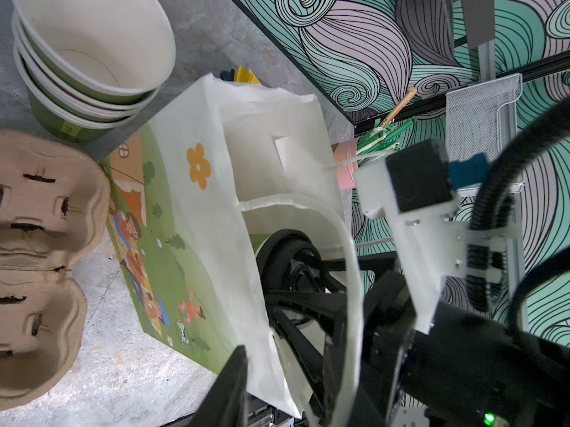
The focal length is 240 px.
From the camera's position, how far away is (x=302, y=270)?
0.210m

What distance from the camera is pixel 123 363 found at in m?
0.307

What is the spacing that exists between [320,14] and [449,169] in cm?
60.5

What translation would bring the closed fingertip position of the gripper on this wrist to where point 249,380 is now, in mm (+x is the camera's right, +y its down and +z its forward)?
(-24, 53, 67)

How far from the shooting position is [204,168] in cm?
13.1

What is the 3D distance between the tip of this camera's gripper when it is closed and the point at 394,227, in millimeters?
82

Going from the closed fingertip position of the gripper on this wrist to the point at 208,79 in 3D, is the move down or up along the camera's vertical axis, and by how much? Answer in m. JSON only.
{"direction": "up", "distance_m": 0.117}

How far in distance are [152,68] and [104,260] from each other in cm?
22.9

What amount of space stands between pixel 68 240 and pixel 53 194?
48 millimetres

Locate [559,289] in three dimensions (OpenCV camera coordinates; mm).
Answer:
(619, 159, 533)

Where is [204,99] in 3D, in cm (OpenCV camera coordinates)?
(-4.1, -5.4, 12.3)

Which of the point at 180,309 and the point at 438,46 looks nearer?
the point at 180,309

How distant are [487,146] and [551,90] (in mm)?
202

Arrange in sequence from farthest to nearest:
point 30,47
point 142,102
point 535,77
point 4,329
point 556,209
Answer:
point 535,77 → point 556,209 → point 4,329 → point 142,102 → point 30,47

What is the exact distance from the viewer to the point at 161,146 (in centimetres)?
16.4

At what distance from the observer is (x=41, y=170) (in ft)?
0.778

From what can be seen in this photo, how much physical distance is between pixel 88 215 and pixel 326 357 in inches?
10.22

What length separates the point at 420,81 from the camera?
2.375ft

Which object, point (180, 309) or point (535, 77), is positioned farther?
point (535, 77)

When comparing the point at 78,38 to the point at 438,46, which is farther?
the point at 438,46

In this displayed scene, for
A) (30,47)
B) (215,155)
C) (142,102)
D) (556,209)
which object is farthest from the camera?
(556,209)

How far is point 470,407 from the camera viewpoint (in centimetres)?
11.4

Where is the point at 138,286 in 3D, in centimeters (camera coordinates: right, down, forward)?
(-17.3, 8.0, 28.0)

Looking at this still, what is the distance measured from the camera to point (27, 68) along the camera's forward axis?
0.599 feet

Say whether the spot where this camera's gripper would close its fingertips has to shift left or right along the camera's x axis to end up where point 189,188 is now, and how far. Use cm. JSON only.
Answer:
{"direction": "left", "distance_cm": 5.8}

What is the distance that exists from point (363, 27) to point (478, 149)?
411 mm

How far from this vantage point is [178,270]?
0.190 metres
